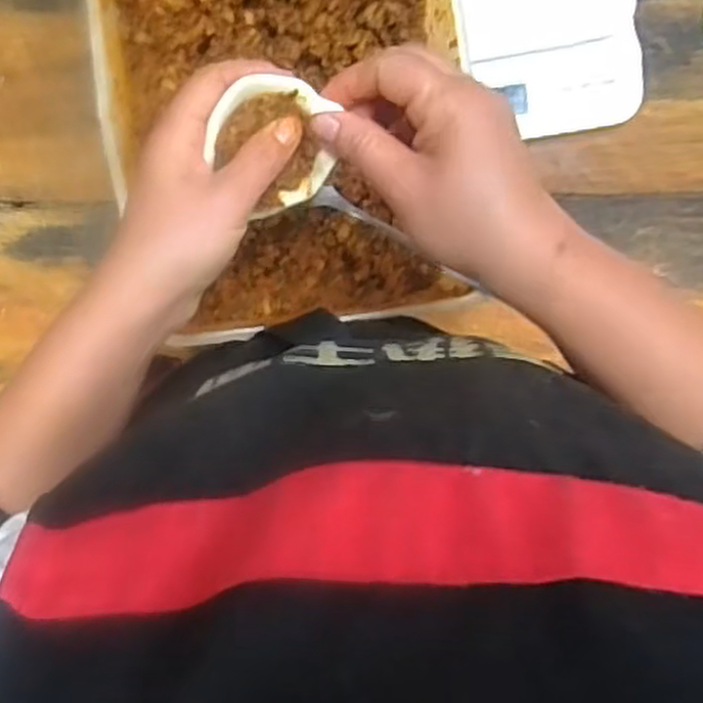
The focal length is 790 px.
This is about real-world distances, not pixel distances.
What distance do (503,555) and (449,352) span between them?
11.6 cm

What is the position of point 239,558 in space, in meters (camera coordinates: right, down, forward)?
(-0.030, 0.051, 0.202)

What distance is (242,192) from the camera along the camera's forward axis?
0.342 metres

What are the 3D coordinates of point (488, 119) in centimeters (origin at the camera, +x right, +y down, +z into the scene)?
(5.2, -9.7, 33.3)

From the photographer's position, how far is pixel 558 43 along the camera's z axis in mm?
558

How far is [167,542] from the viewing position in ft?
0.694

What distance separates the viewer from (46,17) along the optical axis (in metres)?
0.542

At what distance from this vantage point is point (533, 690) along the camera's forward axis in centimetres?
17.3

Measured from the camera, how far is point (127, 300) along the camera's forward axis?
32.6cm

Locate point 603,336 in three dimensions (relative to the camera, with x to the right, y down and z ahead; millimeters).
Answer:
(93, -8, 332)

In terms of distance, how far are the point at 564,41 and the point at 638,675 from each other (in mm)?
479

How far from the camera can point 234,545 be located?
20.6 cm

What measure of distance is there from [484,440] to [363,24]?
390mm

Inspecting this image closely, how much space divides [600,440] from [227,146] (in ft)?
0.672

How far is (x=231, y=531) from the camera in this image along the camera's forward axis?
21.1cm

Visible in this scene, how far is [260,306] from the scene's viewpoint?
0.516 meters

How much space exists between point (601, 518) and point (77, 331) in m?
0.214
